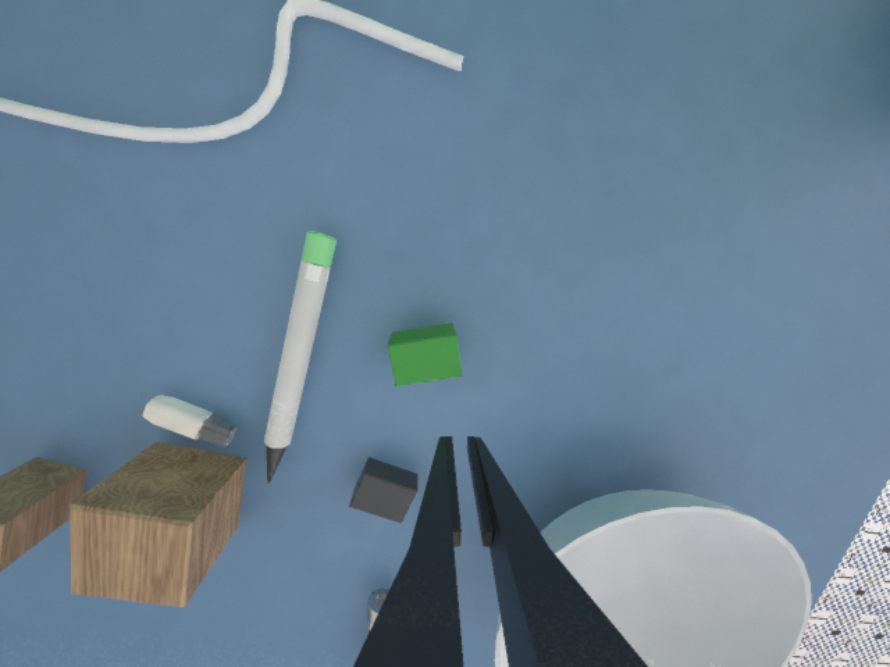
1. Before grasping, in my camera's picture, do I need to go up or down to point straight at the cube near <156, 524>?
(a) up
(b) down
b
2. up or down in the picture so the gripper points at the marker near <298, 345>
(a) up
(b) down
a
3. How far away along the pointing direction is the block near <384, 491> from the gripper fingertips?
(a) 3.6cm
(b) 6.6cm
b
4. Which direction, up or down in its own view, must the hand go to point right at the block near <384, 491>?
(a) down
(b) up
a
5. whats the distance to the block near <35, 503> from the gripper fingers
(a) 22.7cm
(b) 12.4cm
a
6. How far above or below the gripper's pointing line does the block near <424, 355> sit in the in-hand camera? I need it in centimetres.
1.3cm up
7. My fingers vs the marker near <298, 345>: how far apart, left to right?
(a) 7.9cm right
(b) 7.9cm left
b
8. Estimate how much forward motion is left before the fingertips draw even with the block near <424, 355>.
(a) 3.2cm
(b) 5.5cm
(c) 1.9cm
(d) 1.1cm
b
